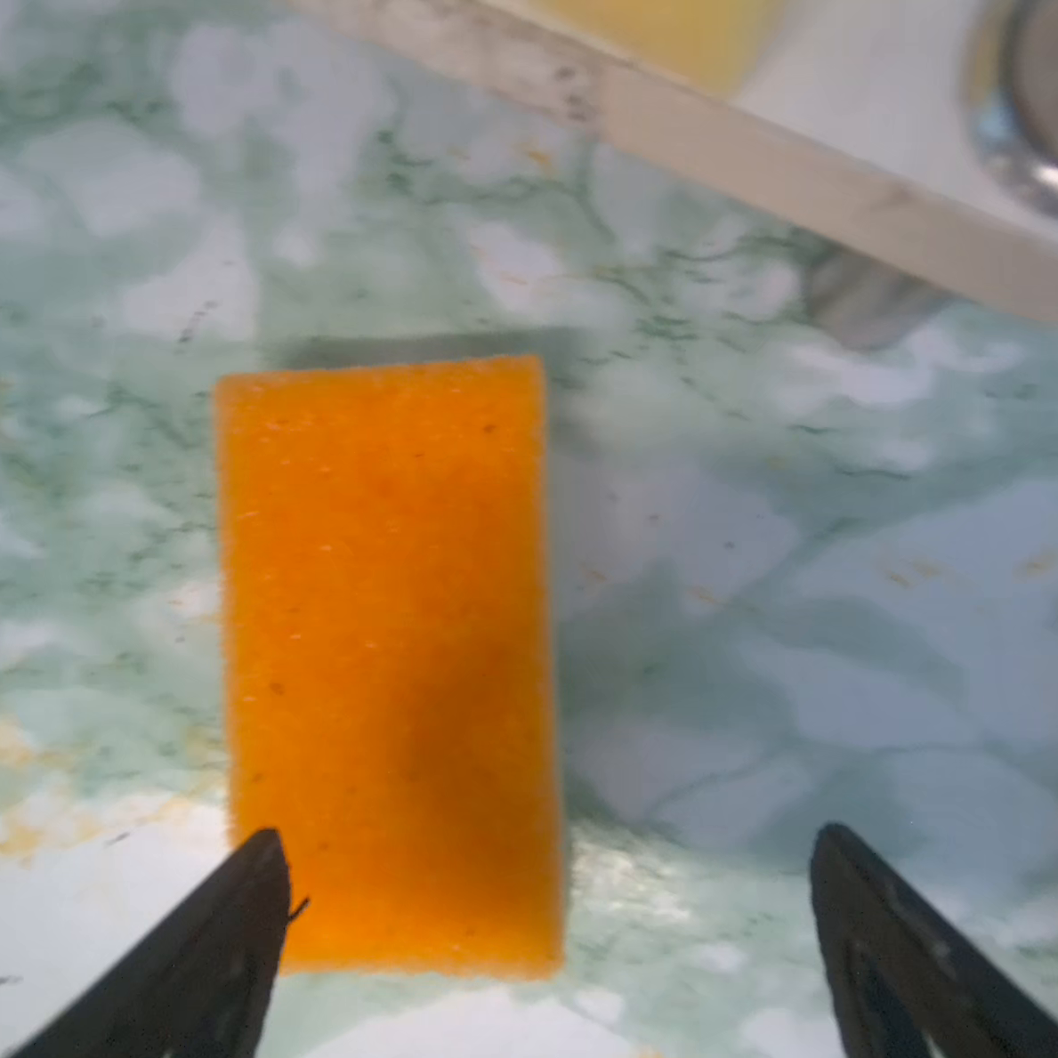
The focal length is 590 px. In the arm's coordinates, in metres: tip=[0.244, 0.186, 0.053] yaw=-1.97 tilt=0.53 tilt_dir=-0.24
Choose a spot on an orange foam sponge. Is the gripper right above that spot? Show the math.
Orange foam sponge: pixel (378, 469)
Spot straight below the gripper: (551, 799)
Gap right in the picture: about -0.036 m
Gap up in the picture: about 0.061 m
Picture right, in the arm's axes = (cos(yaw), sin(yaw)) = (cos(-1.97), sin(-1.97)) = (-0.389, -0.921)
Picture up, in the arm's axes = (-sin(yaw), cos(yaw)) = (0.921, -0.389)
Move = gap right * picture right + gap up * picture up = -0.036 * (-0.389, -0.921) + 0.061 * (0.921, -0.389) = (0.070, 0.009) m
Target = tip + move = (0.244, 0.186) + (0.070, 0.009) = (0.314, 0.195) m
Distance to move = sqrt(0.070^2 + 0.009^2) = 0.071 m
Lined up (within 0.02 m)? 0.071 >= 0.02, so no
